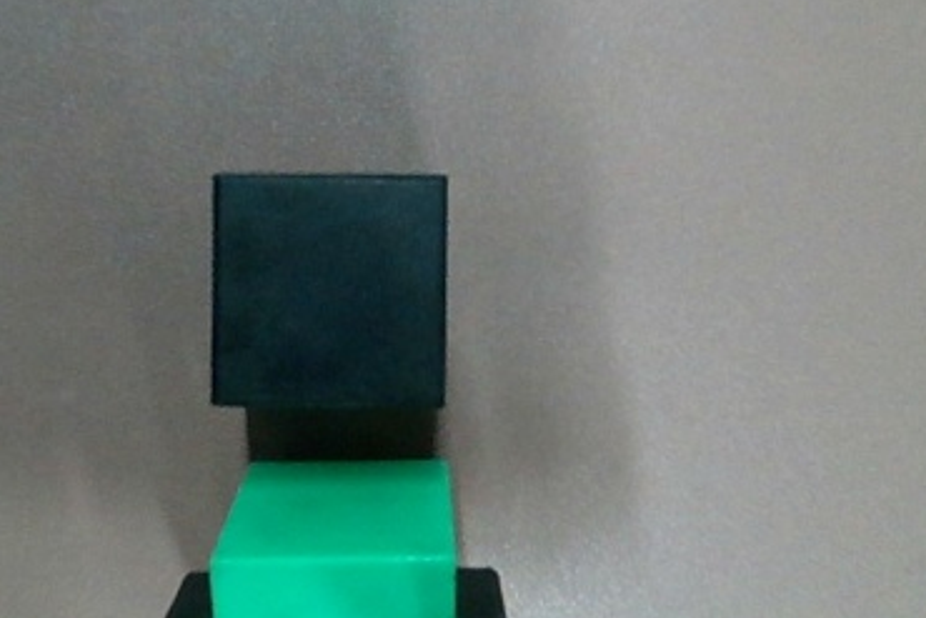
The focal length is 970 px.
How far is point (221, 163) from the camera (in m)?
0.174
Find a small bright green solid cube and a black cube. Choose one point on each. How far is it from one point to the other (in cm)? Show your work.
Small bright green solid cube: pixel (334, 564), depth ≈ 13.4 cm
Black cube: pixel (329, 258), depth ≈ 13.6 cm
Offset in the image plane ≈ 4.2 cm
Depth offset = 13.6 - 13.4 = 0.2 cm
Distance = √(offset in the image plane² + depth offset²) = √(4.2² + 0.2²) = 4.2 cm
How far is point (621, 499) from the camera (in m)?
0.177
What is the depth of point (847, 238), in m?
0.178
